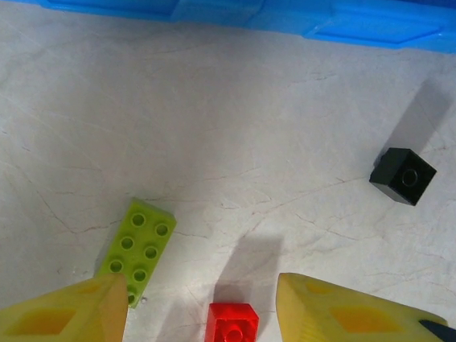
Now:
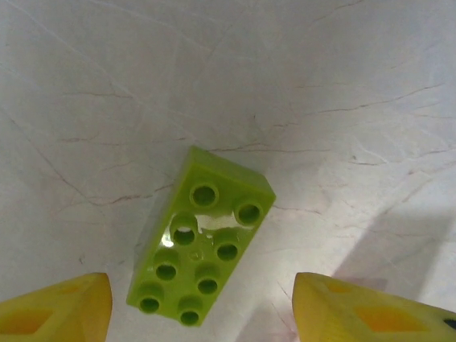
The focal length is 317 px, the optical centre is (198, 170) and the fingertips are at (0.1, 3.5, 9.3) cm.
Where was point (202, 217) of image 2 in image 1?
[137, 233]
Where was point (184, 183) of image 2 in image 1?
[128, 213]
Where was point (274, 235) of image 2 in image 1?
[181, 252]
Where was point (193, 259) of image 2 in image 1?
[131, 259]
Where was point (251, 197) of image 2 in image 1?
[163, 221]
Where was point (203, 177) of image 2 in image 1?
[138, 210]
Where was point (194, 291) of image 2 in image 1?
[132, 281]
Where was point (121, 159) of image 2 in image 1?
[91, 204]
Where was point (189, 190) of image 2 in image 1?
[130, 217]
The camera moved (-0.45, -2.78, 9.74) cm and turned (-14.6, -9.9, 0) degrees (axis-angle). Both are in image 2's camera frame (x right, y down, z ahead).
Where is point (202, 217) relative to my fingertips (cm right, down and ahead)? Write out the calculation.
Match in image 1: (137, 233)
Lens distortion: small
Corrected for the turn = (137, 233) rotated by (14.6, 9.9, 0) degrees = (193, 151)
Shift in y = 151 - 217 = -66 px
Pixels from centre = 151 - 170 = -19 px
Depth = (focal length * move down - pixels from centre * move ahead) / shift = (317 * (-2.78) - (-19) * 9.74) / (-66) = (-881.26 - (-185.06)) / (-66) = -696.2 / (-66) = 10.5 cm
Right of the camera = (x - centre x) * depth / focal length = (202 - 198) * 10.5 / 317 = 0.1 cm
Down from the camera = (y - centre y) * depth / focal length = (217 - 170) * 10.5 / 317 = 1.6 cm
From the fingertips = (right, down, depth) - fingertips = (0.1, 1.6, 10.5) - (0.1, 3.5, 9.3) = (0.0, -1.9, 1.2) cm
Between the fingers? no
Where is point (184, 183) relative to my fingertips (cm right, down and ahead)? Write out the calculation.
Match in image 1: (128, 213)
Lens distortion: small
Corrected for the turn = (128, 213) rotated by (14.6, 9.9, 0) degrees = (184, 132)
Shift in y = 132 - 183 = -51 px
Pixels from centre = 132 - 170 = -38 px
Depth = (focal length * move down - pixels from centre * move ahead) / shift = (317 * (-2.78) - (-38) * 9.74) / (-51) = (-881.26 - (-370.12)) / (-51) = -511.14 / (-51) = 10.0 cm
Right of the camera = (x - centre x) * depth / focal length = (184 - 198) * 10.0 / 317 = -0.4 cm
Down from the camera = (y - centre y) * depth / focal length = (183 - 170) * 10.0 / 317 = 0.4 cm
From the fingertips = (right, down, depth) - fingertips = (-0.4, 0.4, 10.0) - (0.1, 3.5, 9.3) = (-0.5, -3.1, 0.7) cm
Between the fingers? no
